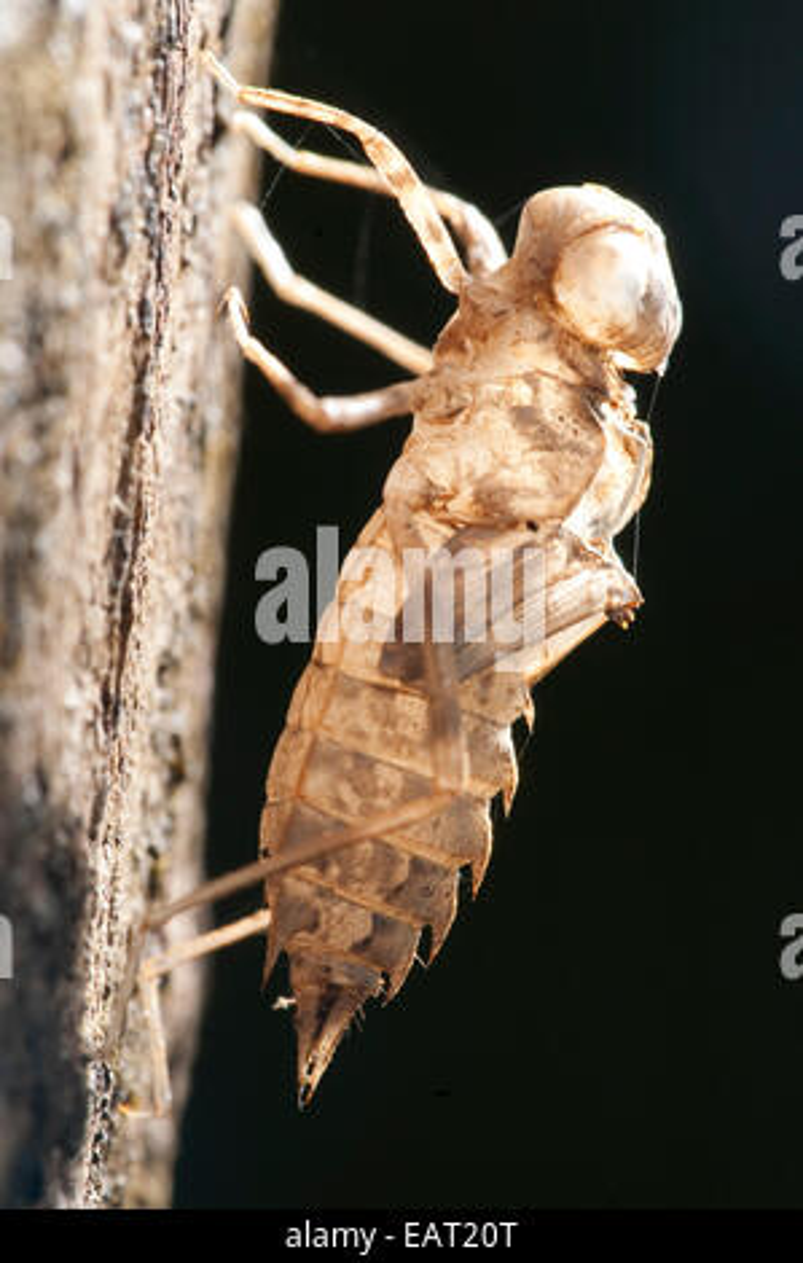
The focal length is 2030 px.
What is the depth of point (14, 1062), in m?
0.046
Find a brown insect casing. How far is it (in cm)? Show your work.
Pixel: (366, 700)
Endpoints: (302, 1095), (600, 192)
Size in the image = √((600 − 302)² + (1095 − 192)²) = 951 px
Physical size ≈ 3.0 cm
Distance from the camera = focal length × physical size ÷ size in the image = 2030 × 3.0 ÷ 951 = 6.4 cm
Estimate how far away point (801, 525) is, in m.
0.081
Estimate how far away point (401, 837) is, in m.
0.061
